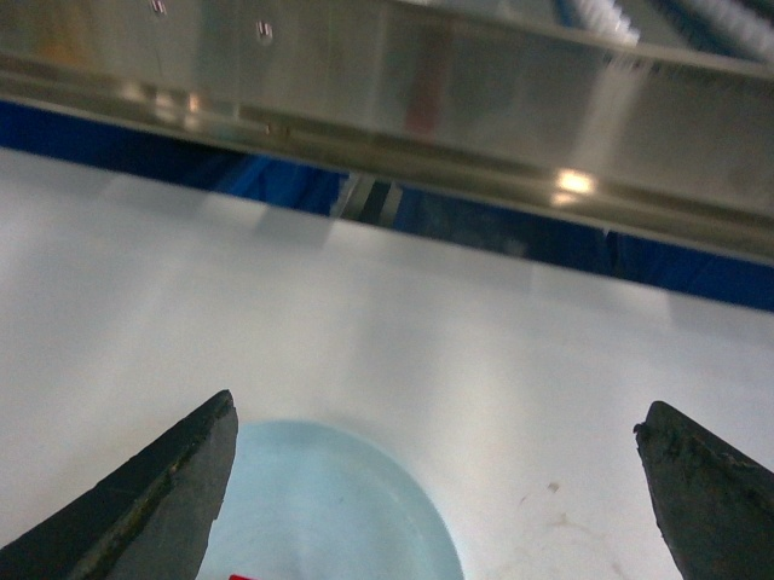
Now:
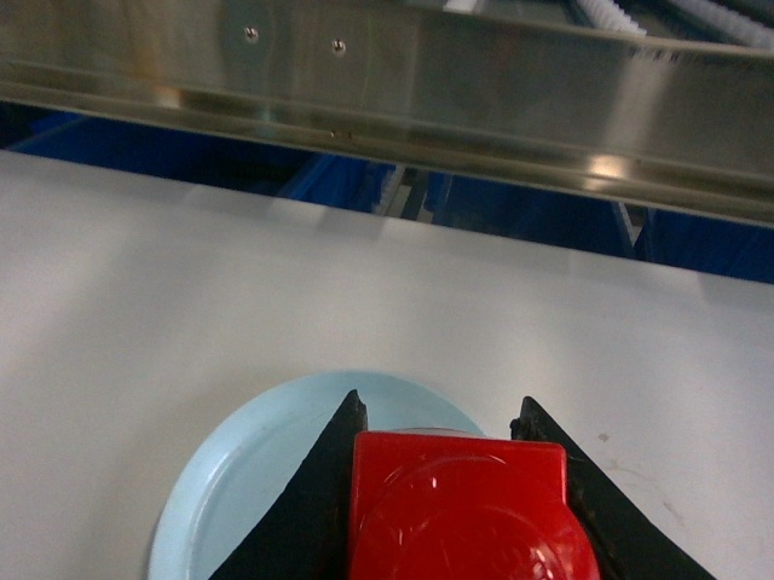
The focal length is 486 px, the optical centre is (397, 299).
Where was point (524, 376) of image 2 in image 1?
[472, 414]
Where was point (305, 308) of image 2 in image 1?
[234, 328]
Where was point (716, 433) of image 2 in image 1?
hidden
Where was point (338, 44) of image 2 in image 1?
[263, 29]
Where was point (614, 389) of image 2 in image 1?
[570, 429]
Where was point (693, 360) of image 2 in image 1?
[657, 395]
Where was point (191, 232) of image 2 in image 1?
[110, 232]
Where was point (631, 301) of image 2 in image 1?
[596, 324]
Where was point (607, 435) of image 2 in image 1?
[558, 484]
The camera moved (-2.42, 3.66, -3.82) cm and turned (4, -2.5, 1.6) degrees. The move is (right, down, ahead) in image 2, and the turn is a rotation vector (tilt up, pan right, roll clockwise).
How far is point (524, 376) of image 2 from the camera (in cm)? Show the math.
Match in image 1: (472, 414)
Lens distortion: small
With the camera's turn undone = (472, 414) rotated by (-4, 2.5, -1.6) degrees = (499, 449)
Disparity in y = 449 - 376 = 73 px
Pixels from centre = 449 - 299 = 150 px
Depth = (focal length × move down - pixels from centre × move ahead) / disparity = (486 × 3.66 - 150 × (-3.82)) / 73 = (1778.76 - (-573)) / 73 = 2351.76 / 73 = 32.2 cm
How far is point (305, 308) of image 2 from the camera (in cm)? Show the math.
Match in image 1: (234, 328)
Lens distortion: small
With the camera's turn undone = (234, 328) rotated by (-4, 2.5, -1.6) degrees = (258, 366)
Disparity in y = 366 - 308 = 58 px
Pixels from centre = 366 - 299 = 67 px
Depth = (focal length × move down - pixels from centre × move ahead) / disparity = (486 × 3.66 - 67 × (-3.82)) / 58 = (1778.76 - (-255.94)) / 58 = 2034.7 / 58 = 35.1 cm
